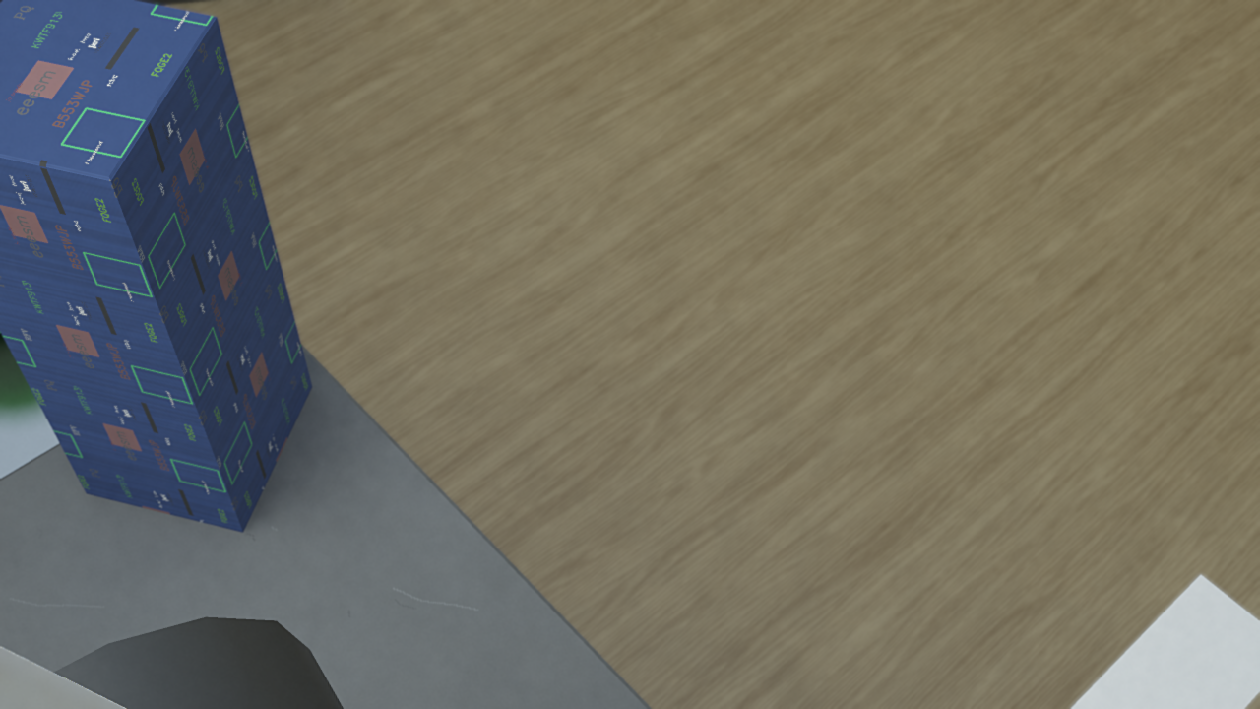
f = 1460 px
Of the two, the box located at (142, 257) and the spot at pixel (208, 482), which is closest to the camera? box located at (142, 257)
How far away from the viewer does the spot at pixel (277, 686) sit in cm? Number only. 32.2
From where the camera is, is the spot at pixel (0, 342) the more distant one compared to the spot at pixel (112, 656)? Yes.
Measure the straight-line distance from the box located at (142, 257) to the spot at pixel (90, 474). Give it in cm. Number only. 15.5
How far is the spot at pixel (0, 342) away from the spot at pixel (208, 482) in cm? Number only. 14.2
